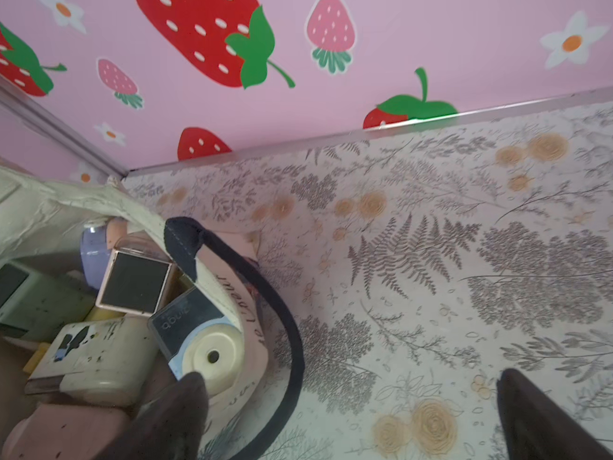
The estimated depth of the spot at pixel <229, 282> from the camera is 25.8 cm.
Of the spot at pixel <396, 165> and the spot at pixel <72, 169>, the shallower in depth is the spot at pixel <396, 165>.
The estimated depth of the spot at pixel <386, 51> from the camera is 39.9 cm.
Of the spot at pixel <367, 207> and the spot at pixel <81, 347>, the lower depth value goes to the spot at pixel <81, 347>.
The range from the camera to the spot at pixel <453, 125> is 41.2 cm.
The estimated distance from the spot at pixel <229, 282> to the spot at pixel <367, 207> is 22.4 cm.
